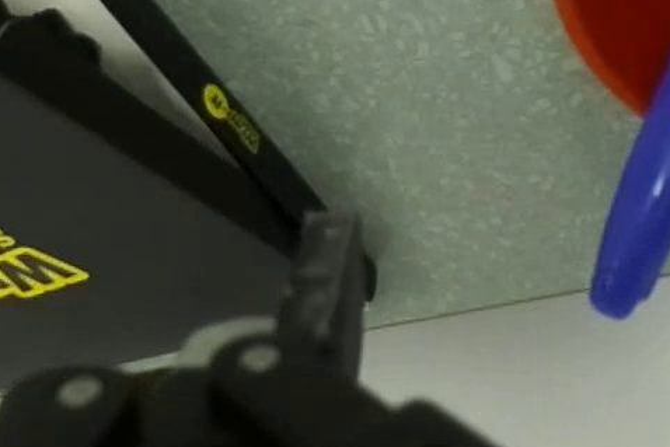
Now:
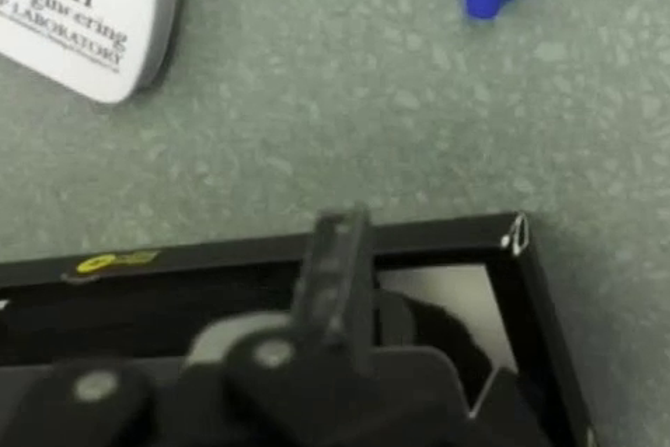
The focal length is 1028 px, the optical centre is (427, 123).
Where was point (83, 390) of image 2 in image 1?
on the gripper
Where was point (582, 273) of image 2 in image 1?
out of view
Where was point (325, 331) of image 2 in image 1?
on the gripper
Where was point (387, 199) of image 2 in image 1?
out of view
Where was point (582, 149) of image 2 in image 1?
out of view
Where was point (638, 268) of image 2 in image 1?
out of view
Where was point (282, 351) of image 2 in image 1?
on the gripper
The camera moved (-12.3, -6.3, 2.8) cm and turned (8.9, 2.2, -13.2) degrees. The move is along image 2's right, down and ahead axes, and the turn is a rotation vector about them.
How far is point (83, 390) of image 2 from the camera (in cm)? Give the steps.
Match in image 1: it moves with the camera, so can't triangulate
Estimated depth ≈ 10.7 cm
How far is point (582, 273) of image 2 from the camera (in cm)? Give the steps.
Match in image 1: out of view, so can't triangulate
Estimated depth ≈ 26.4 cm
